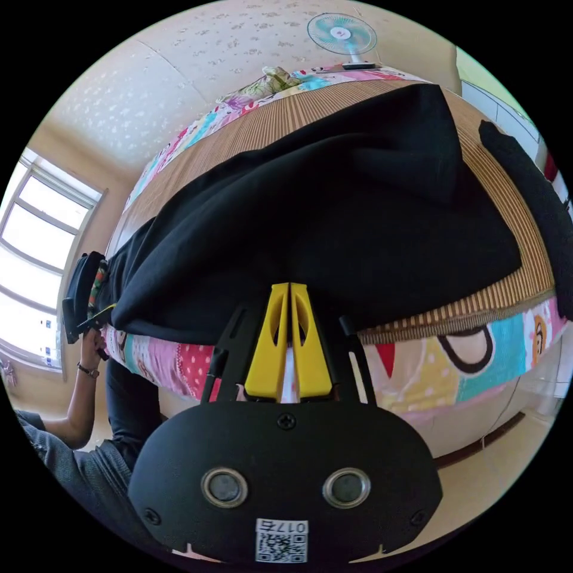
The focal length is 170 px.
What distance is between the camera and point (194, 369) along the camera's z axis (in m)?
0.195

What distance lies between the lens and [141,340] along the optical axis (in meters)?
0.261
